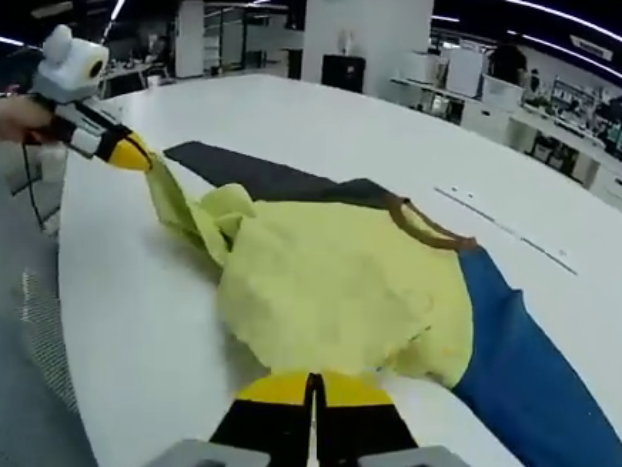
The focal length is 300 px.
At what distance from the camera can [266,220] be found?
0.34 m

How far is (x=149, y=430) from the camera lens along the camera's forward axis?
6.02 inches

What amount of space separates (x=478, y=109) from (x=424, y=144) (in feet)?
5.61

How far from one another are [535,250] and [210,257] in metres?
0.45

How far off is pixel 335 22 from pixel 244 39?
143.40 inches

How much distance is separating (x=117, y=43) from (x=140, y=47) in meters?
0.49

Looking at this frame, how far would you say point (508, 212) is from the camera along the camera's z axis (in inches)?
17.85

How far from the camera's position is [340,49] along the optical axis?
2470 millimetres

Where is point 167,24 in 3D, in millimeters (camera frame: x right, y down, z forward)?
(-2778, -4034, 4311)

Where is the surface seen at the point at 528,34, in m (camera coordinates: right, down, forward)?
(4.189, -3.797, 3.684)

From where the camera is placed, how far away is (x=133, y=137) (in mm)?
278

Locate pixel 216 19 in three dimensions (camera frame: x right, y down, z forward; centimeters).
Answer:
(-191.8, -432.9, 474.3)

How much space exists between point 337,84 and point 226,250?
8.710ft

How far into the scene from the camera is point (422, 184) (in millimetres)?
499

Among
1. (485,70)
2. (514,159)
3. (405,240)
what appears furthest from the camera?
(485,70)

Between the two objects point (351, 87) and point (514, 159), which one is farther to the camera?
point (351, 87)

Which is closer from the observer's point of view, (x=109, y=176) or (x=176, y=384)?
(x=176, y=384)

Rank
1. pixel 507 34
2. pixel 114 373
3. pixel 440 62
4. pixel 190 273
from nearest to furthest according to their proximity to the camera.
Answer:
pixel 114 373 < pixel 190 273 < pixel 440 62 < pixel 507 34

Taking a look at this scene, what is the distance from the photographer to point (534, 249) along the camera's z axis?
36.6 centimetres

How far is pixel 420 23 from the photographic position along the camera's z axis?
2.50 metres

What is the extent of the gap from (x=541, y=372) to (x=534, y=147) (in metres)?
4.88

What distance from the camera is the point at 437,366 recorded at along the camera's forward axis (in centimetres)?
20.9
